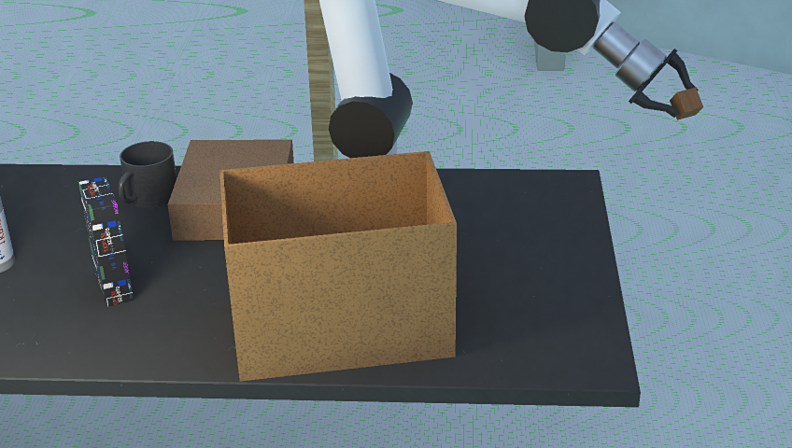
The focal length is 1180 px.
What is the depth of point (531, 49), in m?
4.242
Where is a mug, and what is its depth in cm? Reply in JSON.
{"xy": [147, 174], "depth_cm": 197.4}
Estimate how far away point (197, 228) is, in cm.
190.6
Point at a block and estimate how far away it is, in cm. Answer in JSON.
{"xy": [686, 103], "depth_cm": 172.6}
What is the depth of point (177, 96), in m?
3.965
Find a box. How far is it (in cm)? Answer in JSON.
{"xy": [106, 240], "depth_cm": 171.1}
